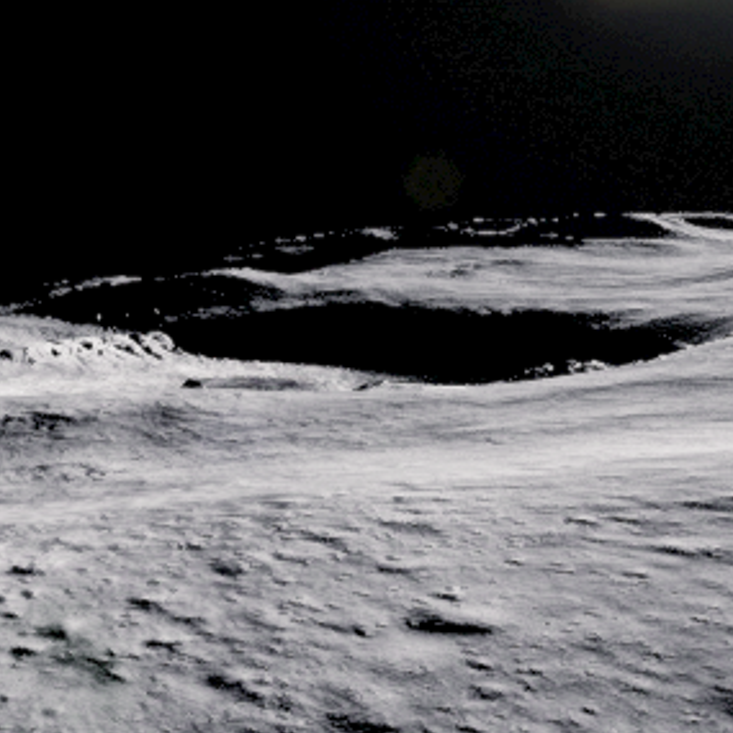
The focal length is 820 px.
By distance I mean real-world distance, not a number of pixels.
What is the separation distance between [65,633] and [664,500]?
547 inches

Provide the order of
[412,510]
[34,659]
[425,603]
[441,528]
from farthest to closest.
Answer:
[412,510] → [441,528] → [425,603] → [34,659]

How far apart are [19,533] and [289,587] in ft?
35.7

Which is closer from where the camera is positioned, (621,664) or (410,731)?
(410,731)

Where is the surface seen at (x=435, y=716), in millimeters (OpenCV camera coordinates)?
(880, 4529, 11213)

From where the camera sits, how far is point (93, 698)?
12.1 m

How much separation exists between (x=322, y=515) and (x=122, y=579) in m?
6.22

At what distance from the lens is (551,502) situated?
21409mm

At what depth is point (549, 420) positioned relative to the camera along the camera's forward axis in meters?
48.6

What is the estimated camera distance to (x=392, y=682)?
1210 centimetres

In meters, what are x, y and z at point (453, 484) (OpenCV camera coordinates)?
(2.67, 3.63, 26.13)

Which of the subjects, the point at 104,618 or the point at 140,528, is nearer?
the point at 104,618

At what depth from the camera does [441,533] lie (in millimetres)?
19022

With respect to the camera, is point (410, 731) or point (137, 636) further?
point (137, 636)

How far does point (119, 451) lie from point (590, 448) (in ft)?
103

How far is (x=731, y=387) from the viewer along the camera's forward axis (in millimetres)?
54763

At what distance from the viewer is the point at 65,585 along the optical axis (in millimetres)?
16907

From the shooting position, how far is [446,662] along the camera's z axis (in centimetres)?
1258

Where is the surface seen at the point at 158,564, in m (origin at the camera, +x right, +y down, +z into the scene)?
(-4.51, 4.22, 18.02)

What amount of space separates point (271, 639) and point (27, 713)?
3.75 m

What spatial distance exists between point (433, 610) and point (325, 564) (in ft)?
11.3

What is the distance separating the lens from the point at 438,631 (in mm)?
13646

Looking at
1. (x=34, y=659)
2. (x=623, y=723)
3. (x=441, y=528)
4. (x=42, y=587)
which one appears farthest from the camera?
(x=441, y=528)
